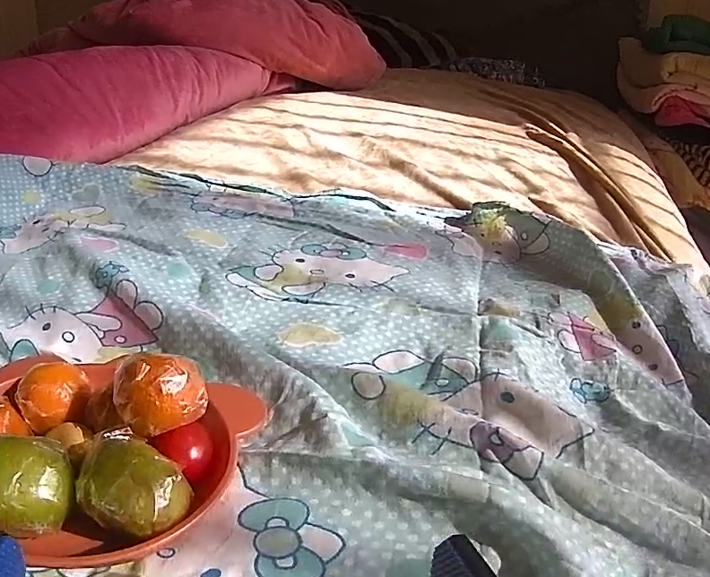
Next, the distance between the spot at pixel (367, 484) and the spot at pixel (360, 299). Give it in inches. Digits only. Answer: 6.7
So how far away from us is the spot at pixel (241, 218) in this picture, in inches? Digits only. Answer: 18.9
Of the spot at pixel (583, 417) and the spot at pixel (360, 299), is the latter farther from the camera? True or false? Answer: True
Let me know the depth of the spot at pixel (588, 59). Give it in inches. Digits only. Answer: 65.4
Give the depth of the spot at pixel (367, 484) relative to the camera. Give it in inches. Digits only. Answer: 8.3
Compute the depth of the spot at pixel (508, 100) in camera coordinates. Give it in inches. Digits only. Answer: 48.9
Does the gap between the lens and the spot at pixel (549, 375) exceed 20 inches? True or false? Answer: False
